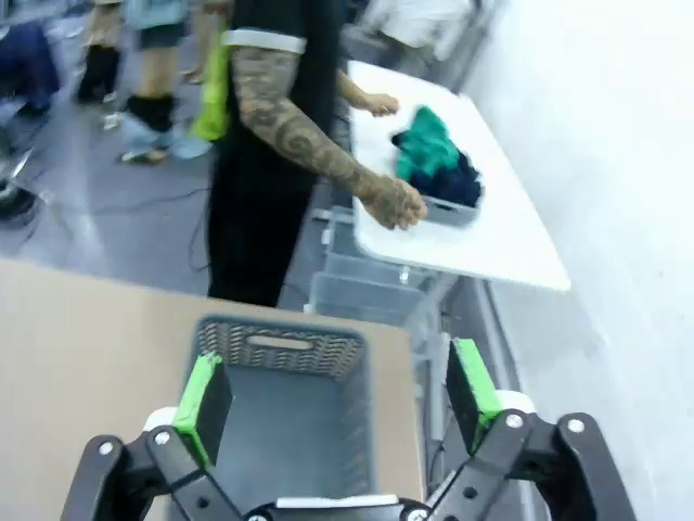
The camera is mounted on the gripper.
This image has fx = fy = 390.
Prompt: Work out how far the spot at (627, 468) is from the camera's viewpoint. [cm] Round it.
Response: The spot at (627, 468) sits 98cm from the camera.

Prompt: Estimate how far from the lens the white side table at (509, 245) is. [cm] Round it.
Response: Looking through the camera, the white side table at (509, 245) is about 95cm away.

Prompt: What's the extra depth of the spot at (164, 130) beyond the spot at (474, 231)? [cm] Round it.
Response: Measured from the camera, the spot at (164, 130) sits behind the spot at (474, 231) by 108cm.

Prompt: Can you tell how far the spot at (423, 365) is from the camera? [cm] Round it.
Response: The spot at (423, 365) has a depth from the camera of 172cm.

